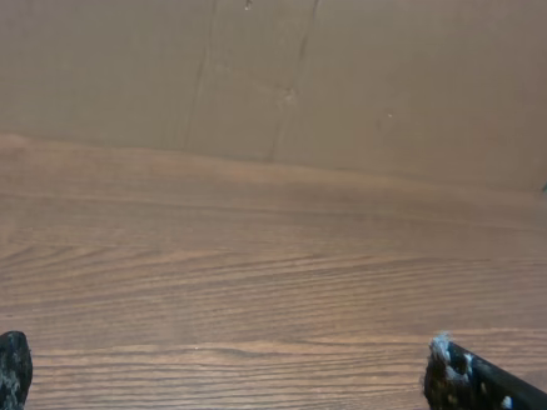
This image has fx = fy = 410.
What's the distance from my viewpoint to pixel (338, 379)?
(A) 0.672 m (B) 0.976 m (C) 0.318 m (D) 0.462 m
(C)
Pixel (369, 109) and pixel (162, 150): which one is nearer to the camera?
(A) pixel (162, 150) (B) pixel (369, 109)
(A)
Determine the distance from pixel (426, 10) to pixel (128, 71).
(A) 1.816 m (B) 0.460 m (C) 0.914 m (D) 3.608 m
(B)
